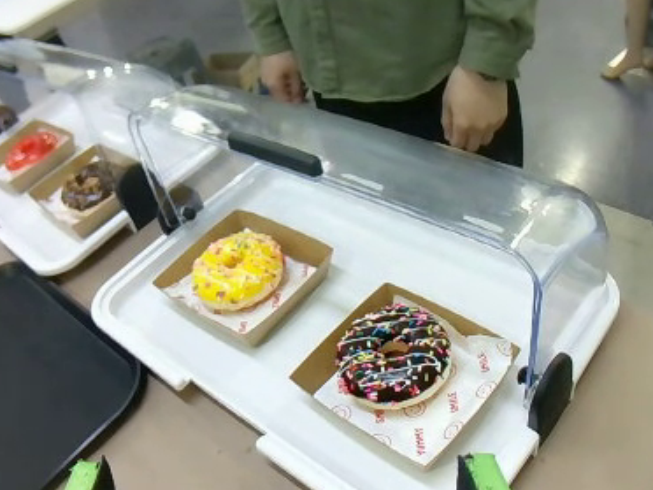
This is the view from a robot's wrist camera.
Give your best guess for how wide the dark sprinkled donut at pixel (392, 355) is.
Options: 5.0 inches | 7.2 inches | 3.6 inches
3.6 inches
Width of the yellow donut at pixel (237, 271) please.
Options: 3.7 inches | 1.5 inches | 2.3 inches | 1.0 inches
3.7 inches
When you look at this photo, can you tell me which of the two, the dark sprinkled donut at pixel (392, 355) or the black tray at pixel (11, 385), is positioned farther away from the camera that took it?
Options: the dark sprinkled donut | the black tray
the black tray
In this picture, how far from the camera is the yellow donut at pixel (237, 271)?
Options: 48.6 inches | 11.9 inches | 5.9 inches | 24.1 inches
24.1 inches
